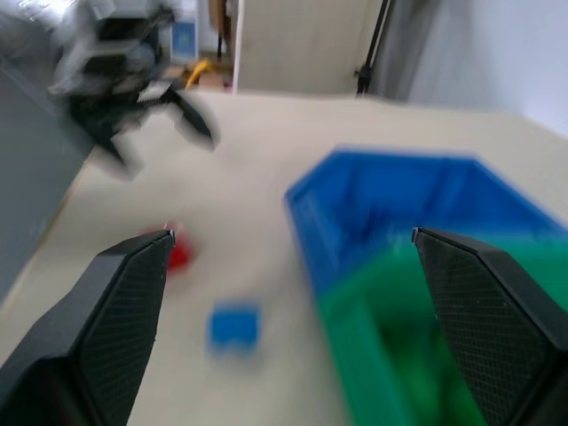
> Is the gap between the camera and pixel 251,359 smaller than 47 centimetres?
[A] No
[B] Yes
B
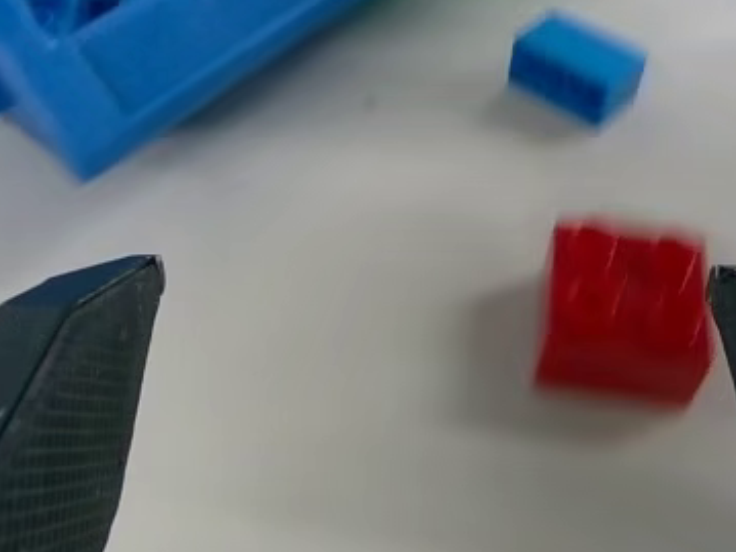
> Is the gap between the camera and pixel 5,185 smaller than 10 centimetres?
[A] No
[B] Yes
A
